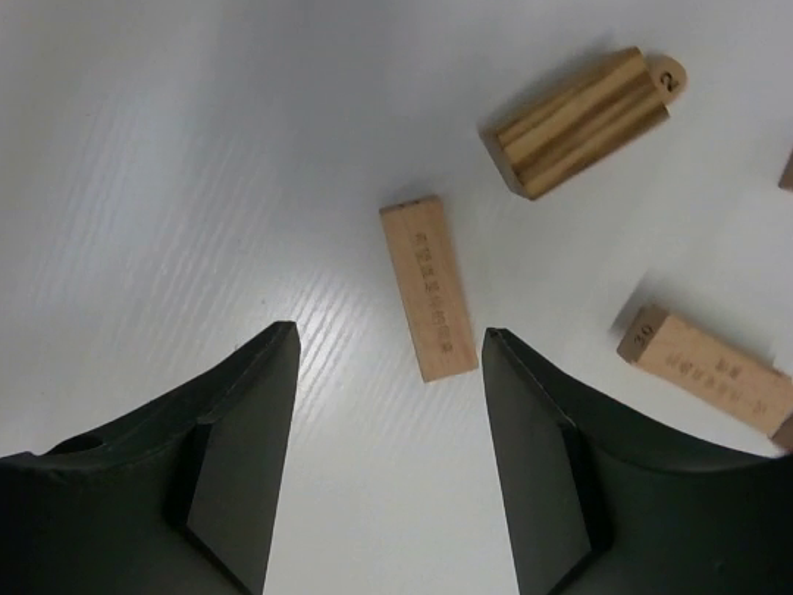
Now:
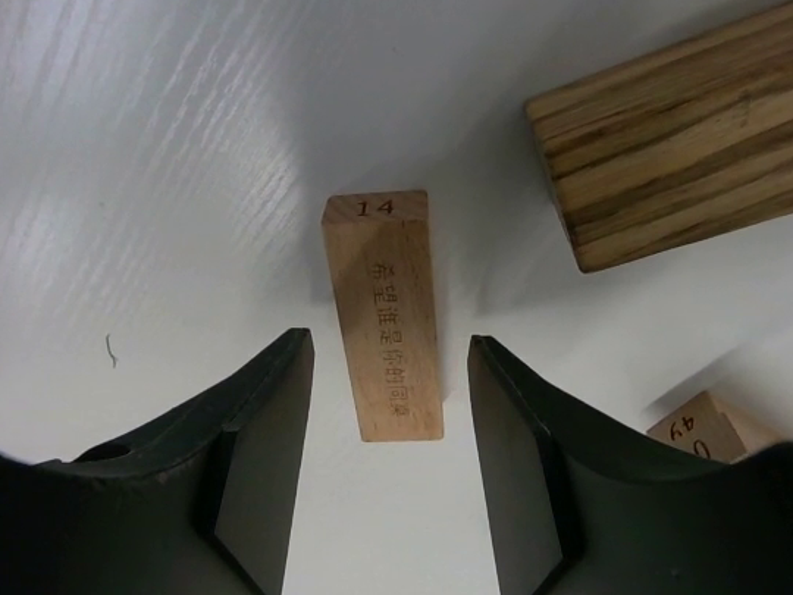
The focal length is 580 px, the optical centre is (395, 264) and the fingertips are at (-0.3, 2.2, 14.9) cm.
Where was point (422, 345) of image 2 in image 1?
[452, 289]
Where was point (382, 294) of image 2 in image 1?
[422, 255]
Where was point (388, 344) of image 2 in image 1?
[431, 292]
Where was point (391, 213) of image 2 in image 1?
[419, 203]
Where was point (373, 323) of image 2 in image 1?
[419, 278]
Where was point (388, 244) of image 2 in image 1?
[421, 220]
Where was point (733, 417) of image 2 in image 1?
[674, 319]
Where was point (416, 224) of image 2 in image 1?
[435, 204]
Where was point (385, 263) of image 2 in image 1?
[421, 233]
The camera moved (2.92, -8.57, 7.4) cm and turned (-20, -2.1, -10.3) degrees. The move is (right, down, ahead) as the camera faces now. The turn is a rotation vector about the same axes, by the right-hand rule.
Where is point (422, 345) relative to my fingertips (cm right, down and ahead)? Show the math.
In image 1: (452, 289)
Lens distortion: small
Without the rotation = (452, 289) rotated by (20, 2.1, 10.3) degrees = (490, 94)
Shift in y = 94 - 345 = -251 px
Pixels from centre = 94 - 264 = -170 px
Depth = (focal length * move down - pixels from centre * move ahead) / shift = (580 * (-8.57) - (-170) * 7.4) / (-251) = (-4970.6 - (-1258)) / (-251) = -3712.6 / (-251) = 14.8 cm
Right of the camera = (x - centre x) * depth / focal length = (422 - 395) * 14.8 / 580 = 0.7 cm
Down from the camera = (y - centre y) * depth / focal length = (345 - 264) * 14.8 / 580 = 2.1 cm
From the fingertips = (right, down, depth) - fingertips = (0.7, 2.1, 14.8) - (-0.3, 2.2, 14.9) = (1.0, -0.1, -0.1) cm
Between the fingers? yes
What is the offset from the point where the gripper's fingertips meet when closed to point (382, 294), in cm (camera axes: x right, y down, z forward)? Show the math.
In image 1: (422, 255)
Lens distortion: small
Without the rotation = (422, 255) rotated by (20, 2.1, 10.3) degrees = (466, 51)
Shift in y = 51 - 294 = -243 px
Pixels from centre = 51 - 264 = -213 px
Depth = (focal length * move down - pixels from centre * move ahead) / shift = (580 * (-8.57) - (-213) * 7.4) / (-243) = (-4970.6 - (-1576.2)) / (-243) = -3394.4 / (-243) = 14.0 cm
Right of the camera = (x - centre x) * depth / focal length = (382 - 395) * 14.0 / 580 = -0.3 cm
Down from the camera = (y - centre y) * depth / focal length = (294 - 264) * 14.0 / 580 = 0.7 cm
From the fingertips = (right, down, depth) - fingertips = (-0.3, 0.7, 14.0) - (-0.3, 2.2, 14.9) = (0.0, -1.5, -0.9) cm
Between the fingers? maybe
